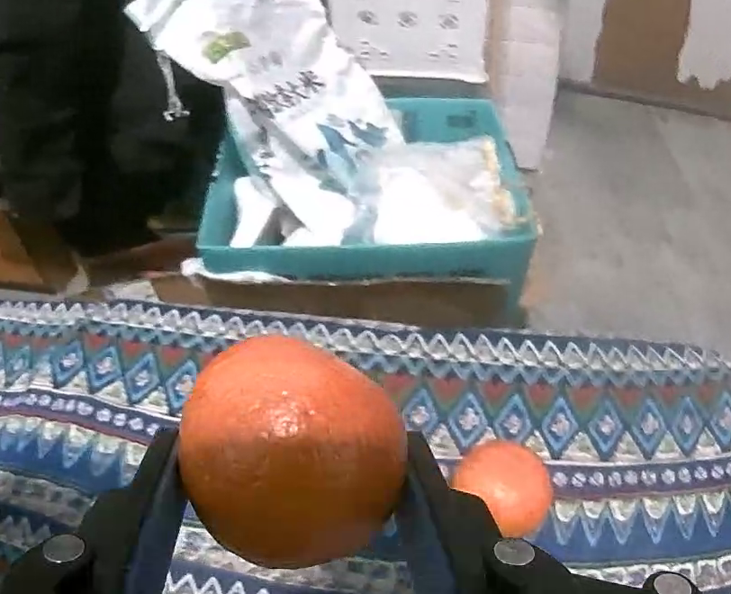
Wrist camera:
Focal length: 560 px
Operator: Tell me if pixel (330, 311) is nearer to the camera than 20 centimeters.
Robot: No
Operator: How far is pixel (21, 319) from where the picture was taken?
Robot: Around 45.0 centimeters
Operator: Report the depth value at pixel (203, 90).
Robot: Around 58.1 centimeters
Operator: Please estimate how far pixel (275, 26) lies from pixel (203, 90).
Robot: Around 11.1 centimeters
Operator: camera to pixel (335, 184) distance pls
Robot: Around 59.9 centimeters
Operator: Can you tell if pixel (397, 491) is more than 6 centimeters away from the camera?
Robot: Yes
